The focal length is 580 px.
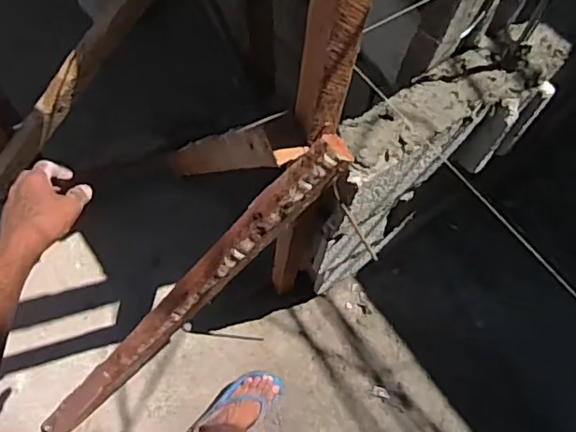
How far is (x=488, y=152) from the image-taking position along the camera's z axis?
103.5cm

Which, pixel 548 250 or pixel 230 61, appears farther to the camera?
pixel 548 250

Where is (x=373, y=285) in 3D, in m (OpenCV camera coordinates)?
(0.212, 0.174, 1.459)

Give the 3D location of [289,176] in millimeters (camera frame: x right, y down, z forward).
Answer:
(2, -54, 803)

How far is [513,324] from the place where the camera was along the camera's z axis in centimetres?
143.4

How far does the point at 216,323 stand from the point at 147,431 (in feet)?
0.964

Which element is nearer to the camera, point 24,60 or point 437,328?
point 437,328

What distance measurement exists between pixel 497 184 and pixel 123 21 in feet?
3.144

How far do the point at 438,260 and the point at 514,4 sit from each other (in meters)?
0.714

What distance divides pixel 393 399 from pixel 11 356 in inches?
35.87

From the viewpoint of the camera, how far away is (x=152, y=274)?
145.2cm

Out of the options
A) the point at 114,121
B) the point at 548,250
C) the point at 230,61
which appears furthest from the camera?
the point at 548,250

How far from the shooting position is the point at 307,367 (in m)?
1.404

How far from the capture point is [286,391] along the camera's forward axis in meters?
1.382

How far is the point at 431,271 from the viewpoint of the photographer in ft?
4.832

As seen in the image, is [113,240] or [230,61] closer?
[230,61]

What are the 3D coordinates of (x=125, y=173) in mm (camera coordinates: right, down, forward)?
(-414, -108, 1478)

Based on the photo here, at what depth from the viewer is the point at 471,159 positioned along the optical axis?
1.052 meters

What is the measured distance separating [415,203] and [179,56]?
659 mm

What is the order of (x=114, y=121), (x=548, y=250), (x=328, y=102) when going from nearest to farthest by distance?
1. (x=328, y=102)
2. (x=114, y=121)
3. (x=548, y=250)

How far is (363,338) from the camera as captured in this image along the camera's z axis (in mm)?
1439

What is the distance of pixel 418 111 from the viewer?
0.902 m

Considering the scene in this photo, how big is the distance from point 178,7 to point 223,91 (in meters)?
0.205
